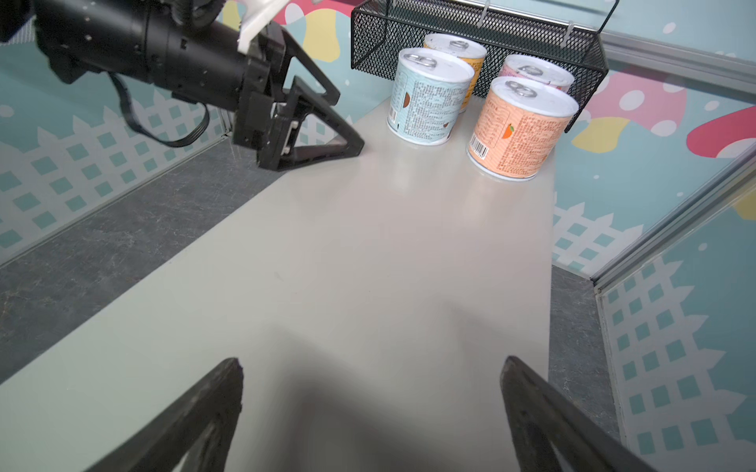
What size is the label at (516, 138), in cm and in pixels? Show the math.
Physical size ≈ 6.8 cm
Endpoints: (477, 123), (550, 151)
Size in pixels = √((550 - 477)² + (151 - 123)²) = 78 px
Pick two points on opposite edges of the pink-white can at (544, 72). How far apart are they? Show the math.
Physical size ≈ 7.5 cm
Endpoints: (504, 63), (574, 80)
Size in pixels = √((574 - 504)² + (80 - 63)²) = 72 px
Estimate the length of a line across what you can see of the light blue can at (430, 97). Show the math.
Physical size ≈ 6.9 cm
Endpoints: (393, 88), (461, 105)
Size in pixels = √((461 - 393)² + (105 - 88)²) = 70 px
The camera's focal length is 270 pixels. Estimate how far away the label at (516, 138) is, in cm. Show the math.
Depth = focal length · physical size / size in pixels = 270 · 6.8 / 78 = 23.5 cm
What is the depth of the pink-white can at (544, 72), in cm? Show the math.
Depth = focal length · physical size / size in pixels = 270 · 7.5 / 72 = 28.1 cm
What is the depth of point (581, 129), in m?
0.522
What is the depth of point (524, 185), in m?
0.253
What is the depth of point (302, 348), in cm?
13.1
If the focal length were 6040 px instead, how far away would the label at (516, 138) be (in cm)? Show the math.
Depth = focal length · physical size / size in pixels = 6040 · 6.8 / 78 = 526.6 cm
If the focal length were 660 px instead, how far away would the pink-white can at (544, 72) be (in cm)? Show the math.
Depth = focal length · physical size / size in pixels = 660 · 7.5 / 72 = 68.8 cm
